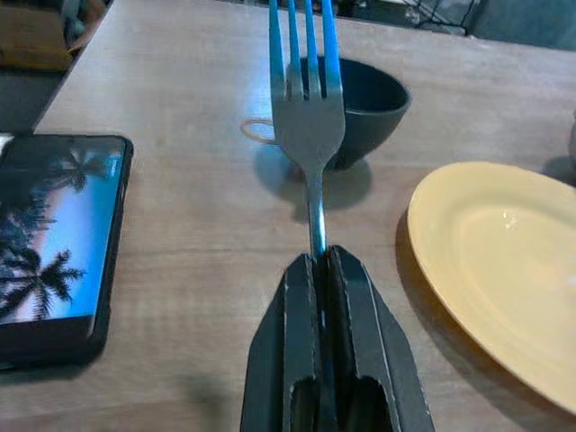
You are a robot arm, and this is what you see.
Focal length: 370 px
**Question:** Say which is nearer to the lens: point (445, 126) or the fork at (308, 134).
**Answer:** The fork at (308, 134).

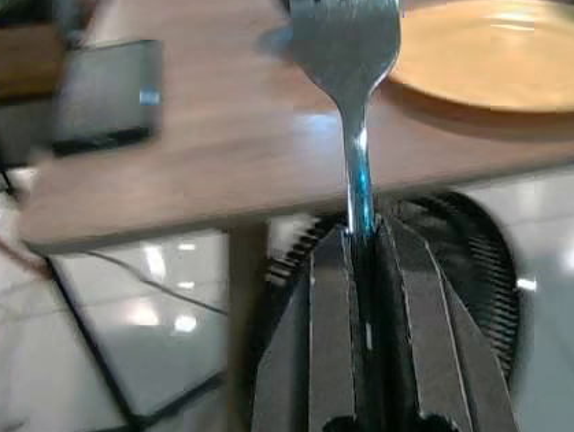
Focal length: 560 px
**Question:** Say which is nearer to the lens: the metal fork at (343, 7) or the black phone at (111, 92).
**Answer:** The metal fork.

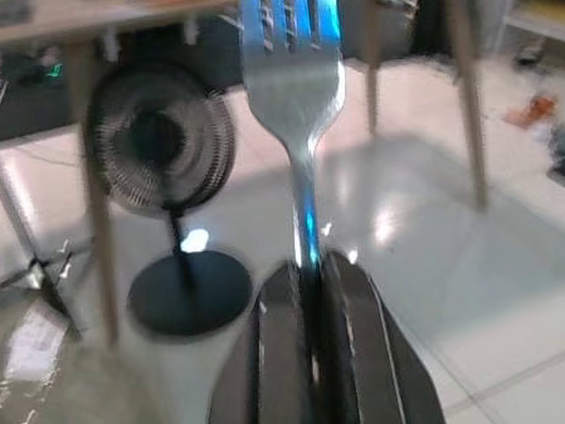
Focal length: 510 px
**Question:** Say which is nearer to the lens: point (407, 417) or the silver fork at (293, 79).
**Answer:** Point (407, 417).

